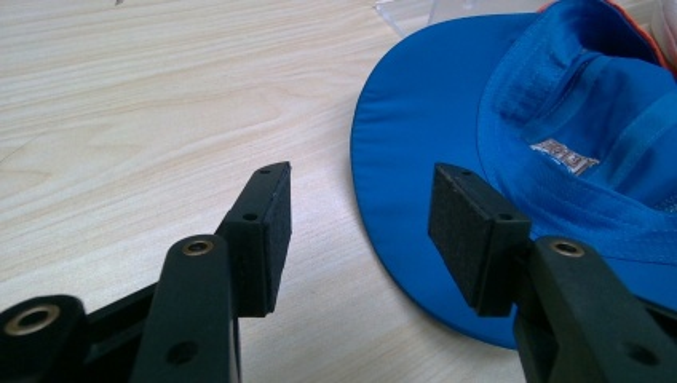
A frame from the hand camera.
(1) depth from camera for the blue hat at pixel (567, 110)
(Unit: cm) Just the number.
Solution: 20.1
